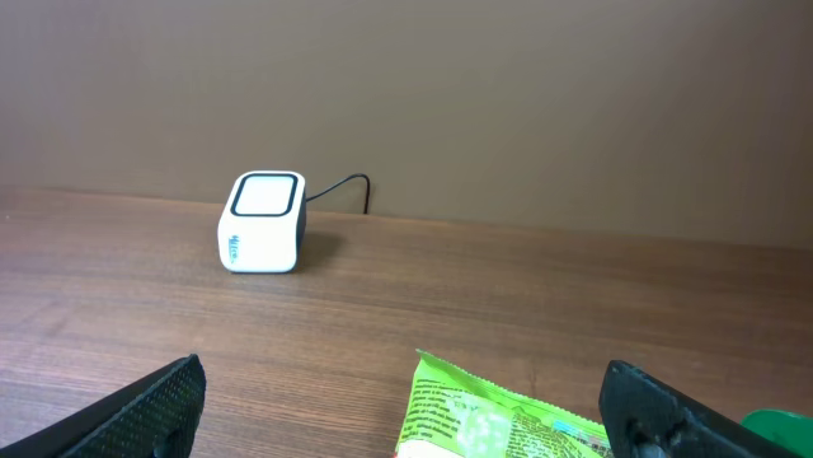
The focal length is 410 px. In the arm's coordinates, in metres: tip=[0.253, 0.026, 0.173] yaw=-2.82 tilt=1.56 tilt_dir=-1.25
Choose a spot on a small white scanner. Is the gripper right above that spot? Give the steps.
Small white scanner: pixel (261, 228)
Where the gripper would land: below the picture
Gap right in the picture ≈ -0.158 m
Gap up in the picture ≈ 0.347 m
Picture right, in the arm's axes = (cos(yaw), sin(yaw)) = (cos(-2.82), sin(-2.82)) = (-0.949, -0.316)
Picture up, in the arm's axes = (-sin(yaw), cos(yaw)) = (0.316, -0.949)
Move = gap right × picture right + gap up × picture up = -0.158 × (-0.949, -0.316) + 0.347 × (0.316, -0.949) = (0.260, -0.279) m
Goal = tip + move = (0.253, 0.026) + (0.260, -0.279) = (0.513, -0.253) m
Length of the move = √(0.260² + (-0.279)²) = 0.381 m
Lined up (within 0.02 m)? 0.381 ≥ 0.02, so no
